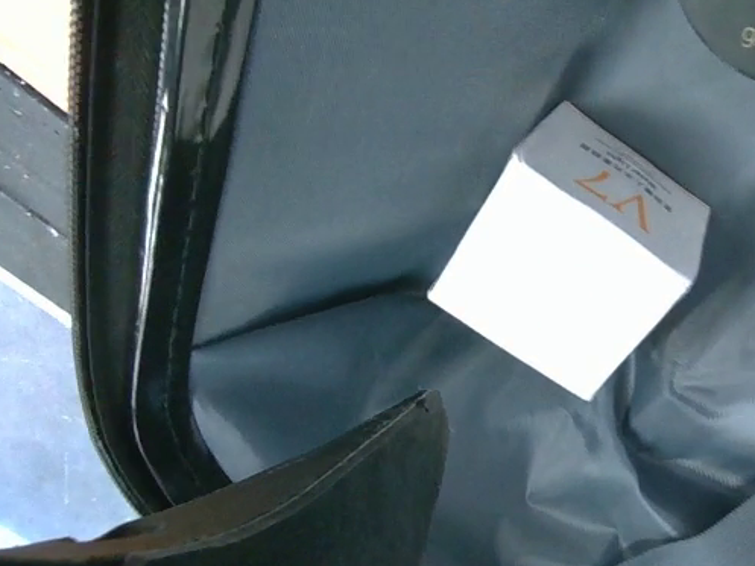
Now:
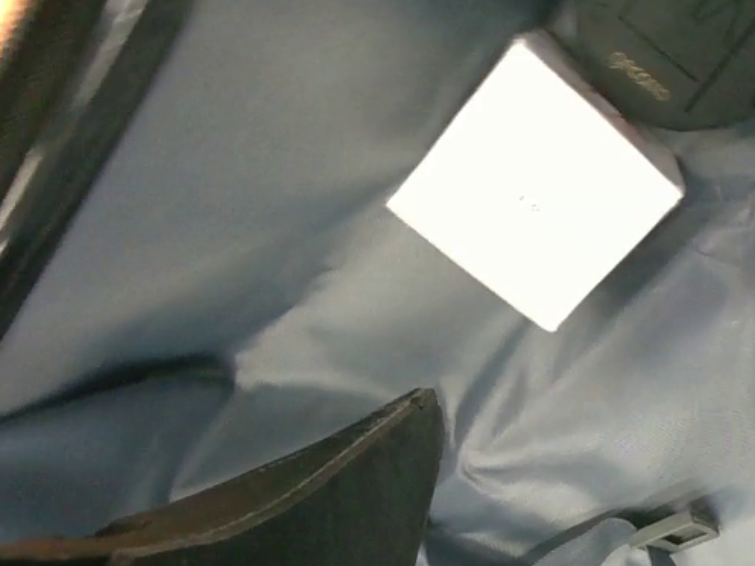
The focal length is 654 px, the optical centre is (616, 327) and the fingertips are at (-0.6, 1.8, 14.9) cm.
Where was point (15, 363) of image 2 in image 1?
[225, 293]
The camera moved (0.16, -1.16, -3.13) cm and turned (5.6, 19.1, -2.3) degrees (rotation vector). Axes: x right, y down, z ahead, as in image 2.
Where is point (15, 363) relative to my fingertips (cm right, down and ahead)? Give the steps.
Match in image 1: (225, 293)
Lens distortion: small
With the camera's turn undone = (225, 293) rotated by (-5.6, -19.1, 2.3) degrees = (-160, 331)
Disparity in x = -160 - 15 = -175 px
Pixels from centre = -160 - 616 = -776 px
Depth = (focal length * move right - pixels from centre * move ahead) / disparity = (654 * 0.16 - (-776) * (-3.13)) / (-175) = (104.64 - 2428.88) / (-175) = -2324.24 / (-175) = 13.3 cm
Right of the camera: about -12.4 cm
Down from the camera: about 0.7 cm
From the fingertips = (right, down, depth) - fingertips = (-12.4, 0.7, 13.3) - (-0.6, 1.8, 14.9) = (-11.8, -1.1, -1.6) cm
Between the fingers? no
